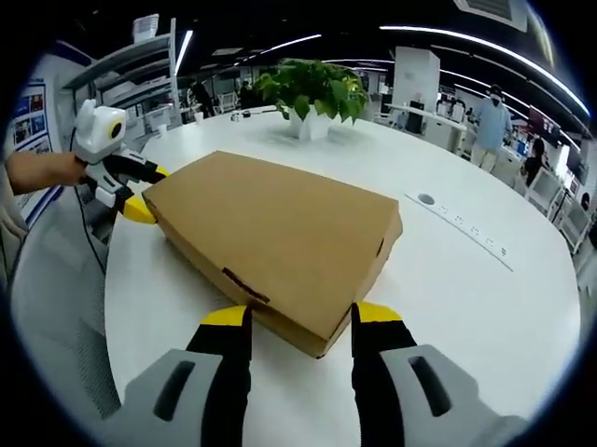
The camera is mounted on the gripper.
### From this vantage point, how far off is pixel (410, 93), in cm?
approximately 379.4cm

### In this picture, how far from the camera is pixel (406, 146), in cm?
approximately 63.1cm

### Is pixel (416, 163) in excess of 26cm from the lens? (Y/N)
Y

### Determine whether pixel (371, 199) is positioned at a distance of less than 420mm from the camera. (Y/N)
Y

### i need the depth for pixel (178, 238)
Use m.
approximately 0.165m

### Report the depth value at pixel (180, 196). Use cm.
approximately 19.6cm

